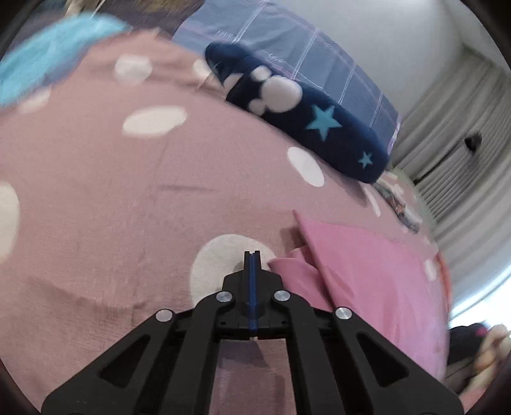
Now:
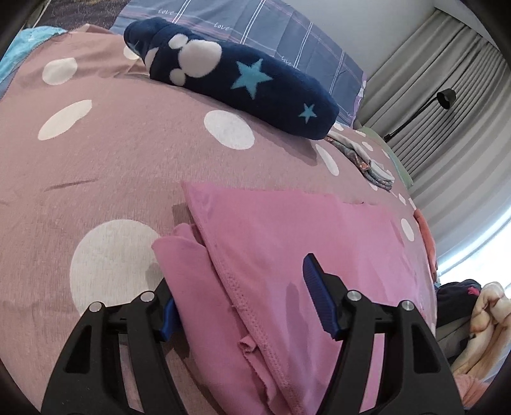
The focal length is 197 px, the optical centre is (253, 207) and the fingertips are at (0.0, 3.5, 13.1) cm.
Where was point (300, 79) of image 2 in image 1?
[362, 129]
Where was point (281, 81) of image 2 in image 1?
[348, 129]
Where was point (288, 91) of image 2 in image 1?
[353, 138]
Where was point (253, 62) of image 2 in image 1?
[327, 107]
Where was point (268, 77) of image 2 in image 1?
[338, 124]
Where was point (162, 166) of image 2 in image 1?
[266, 191]
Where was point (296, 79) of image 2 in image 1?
[360, 129]
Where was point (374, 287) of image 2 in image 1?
[407, 313]
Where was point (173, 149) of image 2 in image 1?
[272, 178]
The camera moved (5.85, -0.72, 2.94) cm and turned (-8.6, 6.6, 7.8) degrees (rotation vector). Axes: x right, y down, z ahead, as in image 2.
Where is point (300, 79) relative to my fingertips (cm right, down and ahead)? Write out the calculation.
Same point in image 1: (362, 129)
Lens distortion: too large to triangulate
Depth ≈ 22.6 cm
Right of the camera ≈ 6.5 cm
Down from the camera ≈ -17.7 cm
Offset = (right, down, depth) - fingertips = (6.5, -17.7, 22.6) - (0.0, 3.5, 13.1) = (6.5, -21.2, 9.5) cm
Between the fingers? no
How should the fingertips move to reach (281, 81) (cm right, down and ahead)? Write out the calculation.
Same point in image 1: (348, 129)
Lens distortion: too large to triangulate
Depth ≈ 22.2 cm
Right of the camera ≈ 3.8 cm
Down from the camera ≈ -16.8 cm
Offset = (right, down, depth) - fingertips = (3.8, -16.8, 22.2) - (0.0, 3.5, 13.1) = (3.8, -20.3, 9.1) cm
Between the fingers? no
